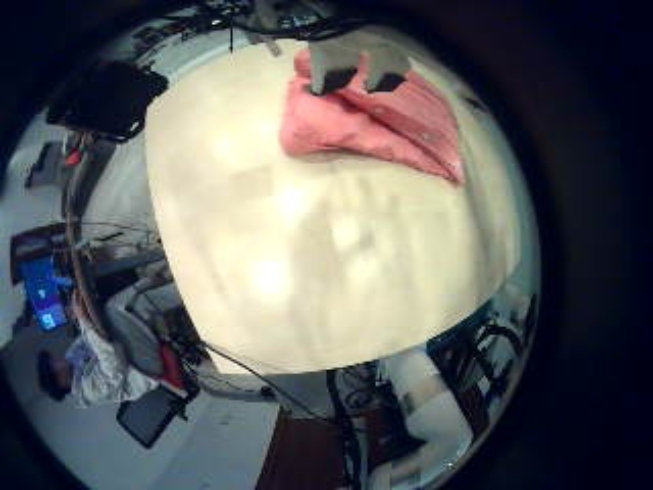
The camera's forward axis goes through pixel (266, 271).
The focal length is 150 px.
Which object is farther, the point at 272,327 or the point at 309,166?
the point at 272,327

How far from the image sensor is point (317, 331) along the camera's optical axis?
9.49 inches

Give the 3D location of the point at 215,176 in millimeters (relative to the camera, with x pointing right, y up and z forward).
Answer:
(-85, 157, 219)

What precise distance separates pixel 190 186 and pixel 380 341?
0.438m

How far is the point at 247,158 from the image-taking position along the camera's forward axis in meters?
0.200

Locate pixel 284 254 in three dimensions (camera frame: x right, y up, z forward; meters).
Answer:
(0.027, 0.026, 0.224)

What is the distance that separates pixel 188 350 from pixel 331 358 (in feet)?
4.788

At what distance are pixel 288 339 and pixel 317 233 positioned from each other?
187mm

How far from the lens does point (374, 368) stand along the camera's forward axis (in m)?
0.291

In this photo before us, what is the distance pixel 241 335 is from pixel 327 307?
0.556 ft

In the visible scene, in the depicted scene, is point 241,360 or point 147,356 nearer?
point 241,360

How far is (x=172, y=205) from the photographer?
253mm

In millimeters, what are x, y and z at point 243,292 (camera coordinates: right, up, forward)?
(-39, -36, 257)

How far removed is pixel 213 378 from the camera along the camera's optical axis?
1.489 metres

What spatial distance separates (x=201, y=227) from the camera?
0.814 ft

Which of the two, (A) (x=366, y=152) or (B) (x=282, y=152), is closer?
(A) (x=366, y=152)

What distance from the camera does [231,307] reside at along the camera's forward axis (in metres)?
0.271

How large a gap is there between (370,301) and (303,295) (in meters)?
0.108

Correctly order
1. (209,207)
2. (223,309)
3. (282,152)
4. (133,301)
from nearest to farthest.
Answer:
1. (282,152)
2. (209,207)
3. (223,309)
4. (133,301)

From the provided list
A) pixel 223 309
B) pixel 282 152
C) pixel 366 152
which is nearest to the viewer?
pixel 366 152

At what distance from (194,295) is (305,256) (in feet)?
0.732

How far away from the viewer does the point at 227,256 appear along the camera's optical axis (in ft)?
0.814

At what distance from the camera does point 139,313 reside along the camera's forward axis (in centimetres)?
67.9
